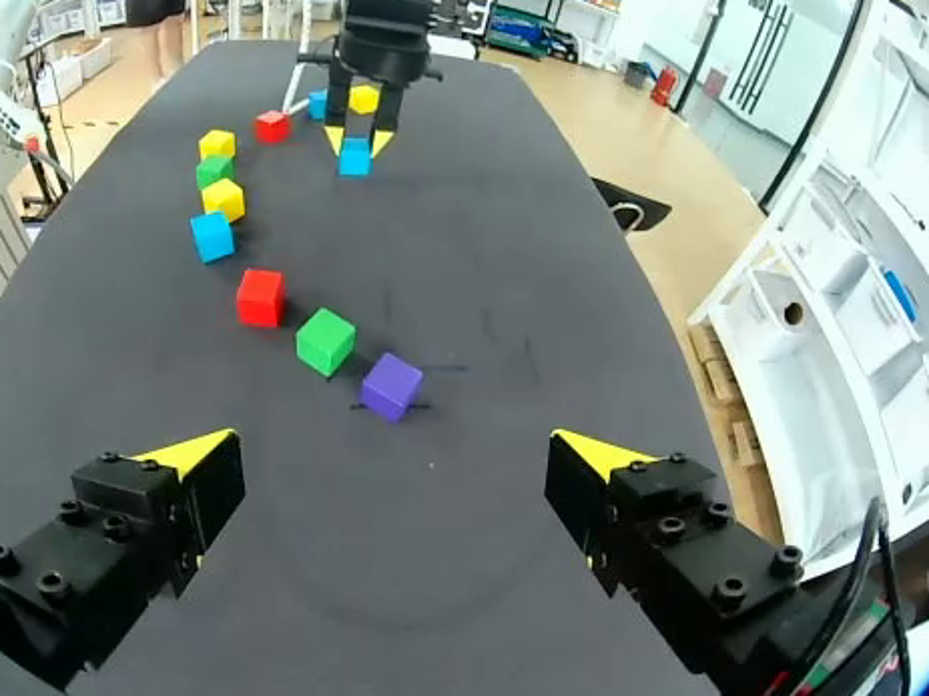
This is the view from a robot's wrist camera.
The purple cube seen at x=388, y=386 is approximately 3.3 centimetres in width.
